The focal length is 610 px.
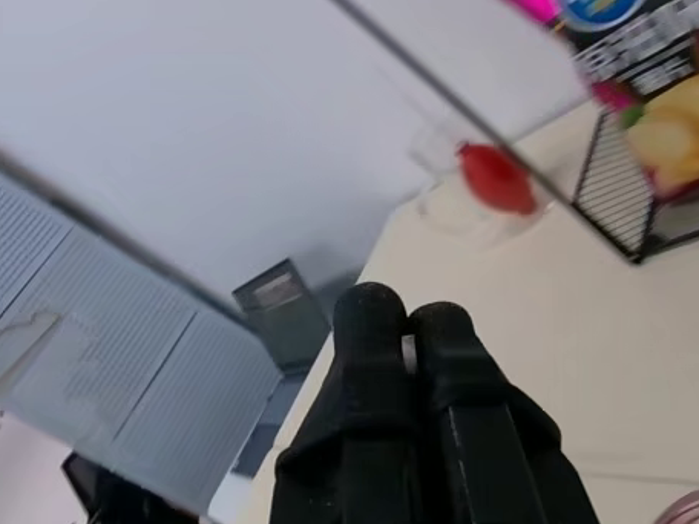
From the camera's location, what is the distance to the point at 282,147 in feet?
3.113

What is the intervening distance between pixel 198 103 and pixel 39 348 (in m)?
0.850

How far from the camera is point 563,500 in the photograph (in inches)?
2.47

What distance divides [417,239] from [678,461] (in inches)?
19.53

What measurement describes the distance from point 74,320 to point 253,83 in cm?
93.5

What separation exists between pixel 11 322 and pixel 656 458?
1.473 meters

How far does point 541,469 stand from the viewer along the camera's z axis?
0.219ft

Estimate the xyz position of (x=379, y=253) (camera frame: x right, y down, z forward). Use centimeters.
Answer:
(4.2, -1.1, 86.3)

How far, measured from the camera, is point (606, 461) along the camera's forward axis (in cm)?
32.9

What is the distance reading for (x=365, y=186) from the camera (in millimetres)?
942

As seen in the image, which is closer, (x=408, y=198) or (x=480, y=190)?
(x=480, y=190)

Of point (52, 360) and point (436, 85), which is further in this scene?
point (52, 360)

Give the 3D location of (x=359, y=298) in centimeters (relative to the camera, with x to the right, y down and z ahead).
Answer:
(0.2, 0.6, 9.7)

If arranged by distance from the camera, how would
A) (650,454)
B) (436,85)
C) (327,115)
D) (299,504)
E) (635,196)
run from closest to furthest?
(299,504) < (650,454) < (436,85) < (635,196) < (327,115)

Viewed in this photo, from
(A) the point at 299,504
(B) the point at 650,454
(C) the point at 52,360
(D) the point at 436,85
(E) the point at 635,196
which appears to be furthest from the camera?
(C) the point at 52,360

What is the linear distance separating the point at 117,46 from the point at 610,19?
0.784 metres

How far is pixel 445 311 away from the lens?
0.097m

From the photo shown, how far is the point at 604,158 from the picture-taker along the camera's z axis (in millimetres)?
520

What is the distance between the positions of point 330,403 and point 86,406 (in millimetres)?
1583

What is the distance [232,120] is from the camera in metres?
0.946

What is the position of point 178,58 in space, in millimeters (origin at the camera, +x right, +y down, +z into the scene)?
(-246, -293, 873)

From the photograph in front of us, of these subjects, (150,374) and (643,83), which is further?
(150,374)

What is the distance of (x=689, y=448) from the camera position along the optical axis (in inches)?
11.58
